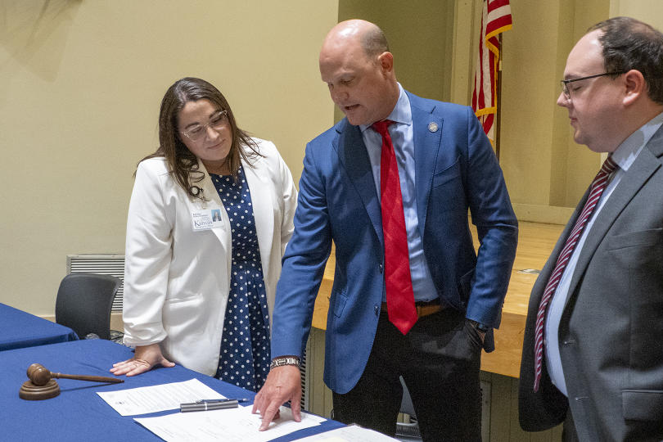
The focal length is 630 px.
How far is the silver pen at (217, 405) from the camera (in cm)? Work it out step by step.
Edge pixels: (179, 407), (247, 401)
Physical span across the line of sight ≈ 15.0 cm
Apparent span = sqrt((247 - 179)^2 + (407 - 401)^2) = 68 px
Distance from the camera = focal length * physical span / apparent span = 630 * 15.0 / 68 = 139.0 cm
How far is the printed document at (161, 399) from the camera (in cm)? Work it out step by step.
Edge pixels: (96, 392), (226, 397)
Physical span across the line of sight ≈ 30.6 cm
Apparent span = sqrt((226 - 96)^2 + (397 - 392)^2) = 130 px
Distance from the camera = focal length * physical span / apparent span = 630 * 30.6 / 130 = 148.3 cm
